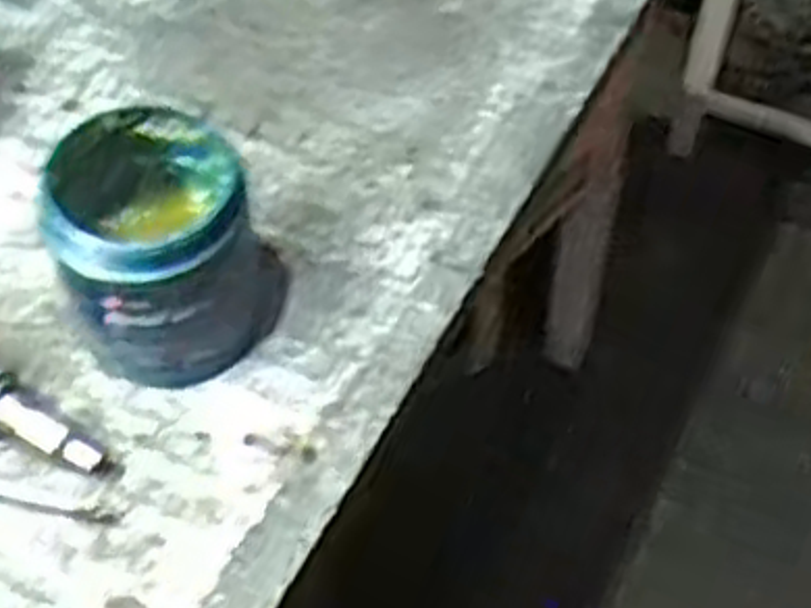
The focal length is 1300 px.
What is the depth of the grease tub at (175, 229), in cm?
60.3
